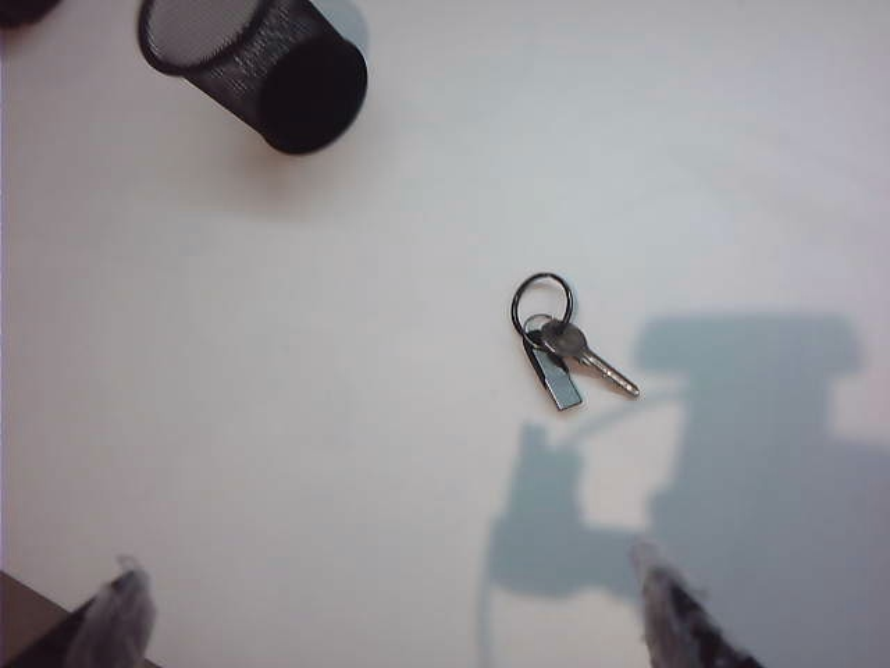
Q1. how much left or right till im lined up with the keys at (556, 341)
A1. Right 5.6 cm.

Q2. How far across, left or right, is the basket at (257, 63) from the jaws?
A2. Left 10.0 cm.

Q3. Tell me whether the hand should shift up or down, as the wrist camera sees it, to point at the basket at (257, 63).
A3. Up.

